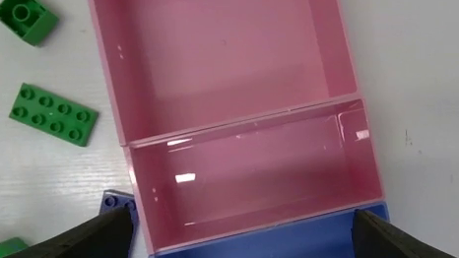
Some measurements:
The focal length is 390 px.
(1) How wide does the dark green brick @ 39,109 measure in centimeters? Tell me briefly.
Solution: 3.1 cm
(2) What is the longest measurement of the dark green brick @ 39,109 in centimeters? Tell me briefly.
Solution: I make the dark green brick @ 39,109 about 6.6 cm.
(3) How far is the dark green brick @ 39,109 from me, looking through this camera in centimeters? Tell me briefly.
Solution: Its depth is about 31.6 cm.
